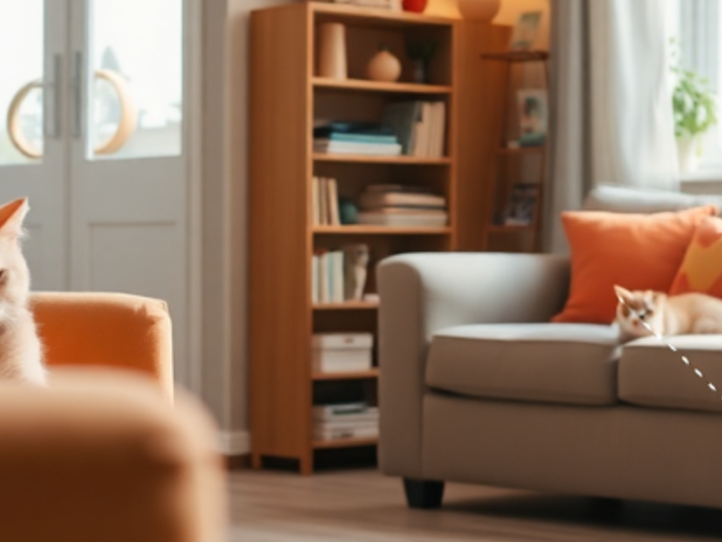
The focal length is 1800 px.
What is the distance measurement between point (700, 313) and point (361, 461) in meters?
1.75

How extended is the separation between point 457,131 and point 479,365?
1.58 meters

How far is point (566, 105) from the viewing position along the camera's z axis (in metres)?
5.50

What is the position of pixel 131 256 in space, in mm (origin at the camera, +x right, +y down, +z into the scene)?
(-763, -48, 6074)

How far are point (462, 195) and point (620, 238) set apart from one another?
1244mm

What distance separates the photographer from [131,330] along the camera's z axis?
235 cm

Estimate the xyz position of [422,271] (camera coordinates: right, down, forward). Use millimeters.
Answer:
(155, 2, 4512)

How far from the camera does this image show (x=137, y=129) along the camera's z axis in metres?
6.15

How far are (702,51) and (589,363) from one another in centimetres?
170

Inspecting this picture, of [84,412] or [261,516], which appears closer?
[84,412]

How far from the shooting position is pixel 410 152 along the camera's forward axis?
5.74 m

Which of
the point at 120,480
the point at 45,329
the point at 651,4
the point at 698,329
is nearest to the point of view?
the point at 120,480

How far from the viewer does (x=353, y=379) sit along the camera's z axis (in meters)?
5.80

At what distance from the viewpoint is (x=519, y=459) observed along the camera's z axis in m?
4.33

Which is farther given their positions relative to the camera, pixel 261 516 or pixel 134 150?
pixel 134 150

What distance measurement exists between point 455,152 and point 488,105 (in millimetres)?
228

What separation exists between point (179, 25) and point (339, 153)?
777 mm

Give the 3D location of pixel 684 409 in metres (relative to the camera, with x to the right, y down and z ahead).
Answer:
(0.73, 0.31, 3.98)

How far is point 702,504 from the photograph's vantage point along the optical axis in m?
3.93

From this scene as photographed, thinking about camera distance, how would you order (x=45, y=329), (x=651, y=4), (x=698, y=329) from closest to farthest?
1. (x=45, y=329)
2. (x=698, y=329)
3. (x=651, y=4)

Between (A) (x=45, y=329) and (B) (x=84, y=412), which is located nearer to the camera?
(B) (x=84, y=412)

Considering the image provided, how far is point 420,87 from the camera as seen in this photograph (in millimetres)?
5675

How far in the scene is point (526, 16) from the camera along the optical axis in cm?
587
